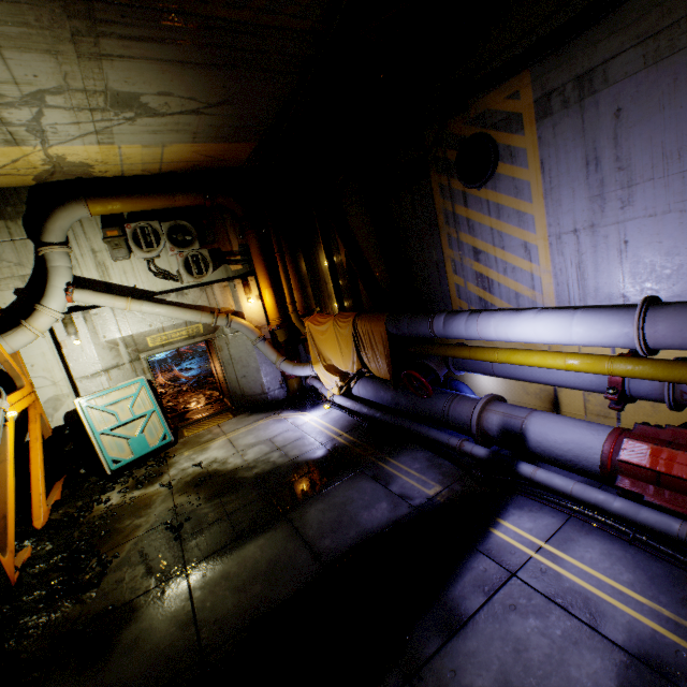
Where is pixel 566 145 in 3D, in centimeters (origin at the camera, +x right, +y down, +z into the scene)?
(303, -269, 467)

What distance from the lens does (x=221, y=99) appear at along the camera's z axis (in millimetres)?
6527

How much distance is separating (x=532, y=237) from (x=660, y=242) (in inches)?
62.0

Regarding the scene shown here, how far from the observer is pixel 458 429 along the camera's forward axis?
626cm

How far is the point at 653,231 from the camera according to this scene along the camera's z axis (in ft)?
13.7

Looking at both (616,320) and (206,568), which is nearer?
(616,320)

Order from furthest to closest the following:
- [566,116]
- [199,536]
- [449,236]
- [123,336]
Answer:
[123,336], [449,236], [199,536], [566,116]

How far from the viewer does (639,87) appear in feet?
12.9

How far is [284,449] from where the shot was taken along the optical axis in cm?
772

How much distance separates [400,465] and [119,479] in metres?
6.62

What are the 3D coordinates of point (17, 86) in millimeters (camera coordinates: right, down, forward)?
(-4764, -3760, 5023)

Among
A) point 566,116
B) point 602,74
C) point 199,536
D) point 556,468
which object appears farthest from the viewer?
point 199,536

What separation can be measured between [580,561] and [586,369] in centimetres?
214

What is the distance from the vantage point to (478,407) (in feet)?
19.0

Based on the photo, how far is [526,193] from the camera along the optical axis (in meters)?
5.29

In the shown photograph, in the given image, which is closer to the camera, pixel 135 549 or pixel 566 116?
pixel 566 116

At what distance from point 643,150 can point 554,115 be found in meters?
1.24

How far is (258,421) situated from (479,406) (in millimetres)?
6307

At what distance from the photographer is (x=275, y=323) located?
35.6 feet

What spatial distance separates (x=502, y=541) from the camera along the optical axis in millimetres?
4082

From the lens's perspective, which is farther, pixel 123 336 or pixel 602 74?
pixel 123 336

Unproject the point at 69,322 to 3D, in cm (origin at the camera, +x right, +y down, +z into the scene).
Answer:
(-679, -52, 851)

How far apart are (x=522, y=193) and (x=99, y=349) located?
9984 mm
